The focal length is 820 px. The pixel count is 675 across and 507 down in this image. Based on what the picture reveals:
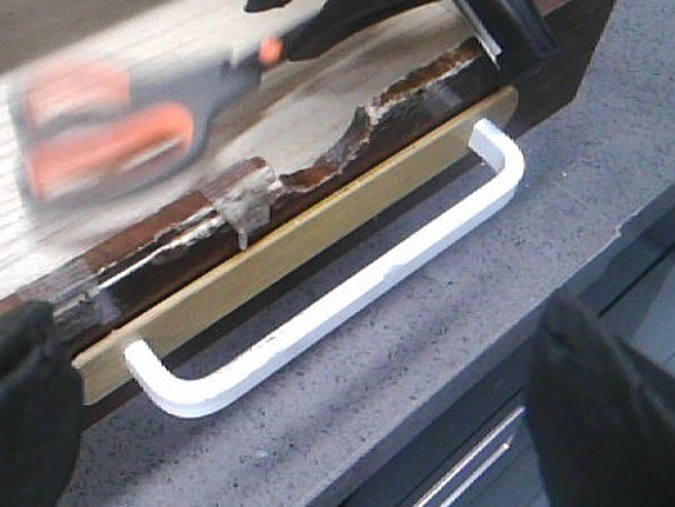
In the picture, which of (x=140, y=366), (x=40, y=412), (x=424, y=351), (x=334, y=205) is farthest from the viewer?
(x=424, y=351)

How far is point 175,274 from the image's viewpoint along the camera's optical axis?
0.248 meters

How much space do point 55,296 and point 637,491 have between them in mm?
174

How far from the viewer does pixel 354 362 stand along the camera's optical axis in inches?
16.74

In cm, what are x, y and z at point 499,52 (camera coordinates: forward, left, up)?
(28.8, -5.8, 7.1)

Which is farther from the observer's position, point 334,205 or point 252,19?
point 252,19

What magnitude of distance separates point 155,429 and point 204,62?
0.177 metres

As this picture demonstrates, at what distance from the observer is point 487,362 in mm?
448

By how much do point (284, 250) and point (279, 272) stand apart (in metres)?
0.011

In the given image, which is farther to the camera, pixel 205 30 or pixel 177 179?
pixel 205 30

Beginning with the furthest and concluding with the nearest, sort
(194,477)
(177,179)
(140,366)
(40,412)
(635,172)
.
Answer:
(635,172) → (194,477) → (177,179) → (140,366) → (40,412)

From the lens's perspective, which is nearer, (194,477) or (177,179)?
(177,179)

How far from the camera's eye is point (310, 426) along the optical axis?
406mm

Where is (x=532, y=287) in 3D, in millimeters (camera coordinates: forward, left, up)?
(454, -106, -18)

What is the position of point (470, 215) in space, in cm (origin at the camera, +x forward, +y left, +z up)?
(29.4, -4.8, 1.4)

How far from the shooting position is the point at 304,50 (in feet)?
1.070

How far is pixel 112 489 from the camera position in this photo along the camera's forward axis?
385 millimetres

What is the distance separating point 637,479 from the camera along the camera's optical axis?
8.7cm

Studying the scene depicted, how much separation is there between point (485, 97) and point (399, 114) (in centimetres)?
5.4

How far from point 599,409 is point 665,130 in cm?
47.1

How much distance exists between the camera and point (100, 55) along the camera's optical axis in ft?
1.237

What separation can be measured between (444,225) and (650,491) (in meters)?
0.207

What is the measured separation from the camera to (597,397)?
0.093 m
